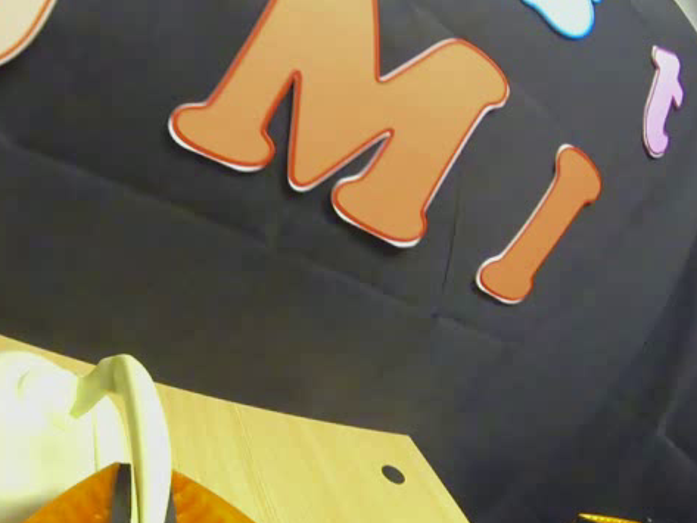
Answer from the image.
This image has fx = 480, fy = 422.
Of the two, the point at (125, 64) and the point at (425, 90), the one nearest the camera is the point at (125, 64).
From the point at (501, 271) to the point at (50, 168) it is 67.5 centimeters.
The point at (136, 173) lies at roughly 45.9 centimeters from the camera.
